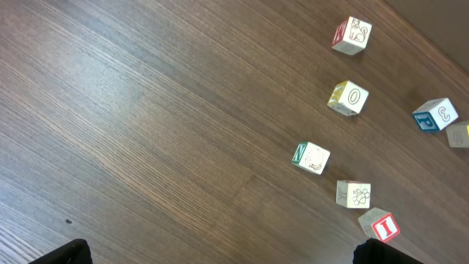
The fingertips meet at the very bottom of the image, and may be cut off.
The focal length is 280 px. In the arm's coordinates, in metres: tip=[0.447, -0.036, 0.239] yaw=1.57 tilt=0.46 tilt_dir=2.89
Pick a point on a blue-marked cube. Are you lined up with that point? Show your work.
Blue-marked cube: at (435, 115)
Going straight down, the gripper lands at: (203, 179)
Offset right in the picture ≈ 0.287 m
Offset up in the picture ≈ 0.082 m
Picture right, in the arm's axes = (cos(yaw), sin(yaw)) = (cos(1.57), sin(1.57)) = (0.001, 1.000)
Picture up, in the arm's axes = (-sin(yaw), cos(yaw)) = (-1.000, 0.001)
Move = offset right × picture right + offset up × picture up = 0.287 × (0.001, 1.000) + 0.082 × (-1.000, 0.001) = (-0.082, 0.287) m
Goal = tip + move = (0.447, -0.036) + (-0.082, 0.287) = (0.365, 0.251) m
Length of the move = √((-0.082)² + 0.287²) = 0.298 m
Lined up (within 0.02 m)? 0.298 ≥ 0.02, so no
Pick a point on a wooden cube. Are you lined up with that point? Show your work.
Wooden cube: at (310, 157)
Going straight down, the gripper lands at: (203, 179)
Offset right in the picture ≈ 0.124 m
Offset up in the picture ≈ 0.029 m
Picture right, in the arm's axes = (cos(yaw), sin(yaw)) = (cos(1.57), sin(1.57)) = (0.001, 1.000)
Picture up, in the arm's axes = (-sin(yaw), cos(yaw)) = (-1.000, 0.001)
Move = offset right × picture right + offset up × picture up = 0.124 × (0.001, 1.000) + 0.029 × (-1.000, 0.001) = (-0.029, 0.124) m
Goal = tip + move = (0.447, -0.036) + (-0.029, 0.124) = (0.418, 0.088) m
Length of the move = √((-0.029)² + 0.124²) = 0.127 m
Lined up (within 0.02 m)? 0.127 ≥ 0.02, so no
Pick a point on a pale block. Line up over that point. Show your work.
Pale block: at (352, 33)
Going straight down, the gripper lands at: (203, 179)
Offset right in the picture ≈ 0.174 m
Offset up in the picture ≈ 0.176 m
Picture right, in the arm's axes = (cos(yaw), sin(yaw)) = (cos(1.57), sin(1.57)) = (0.001, 1.000)
Picture up, in the arm's axes = (-sin(yaw), cos(yaw)) = (-1.000, 0.001)
Move = offset right × picture right + offset up × picture up = 0.174 × (0.001, 1.000) + 0.176 × (-1.000, 0.001) = (-0.176, 0.174) m
Goal = tip + move = (0.447, -0.036) + (-0.176, 0.174) = (0.271, 0.138) m
Length of the move = √((-0.176)² + 0.174²) = 0.247 m
Lined up to begin with (within 0.02 m)? 0.247 ≥ 0.02, so no
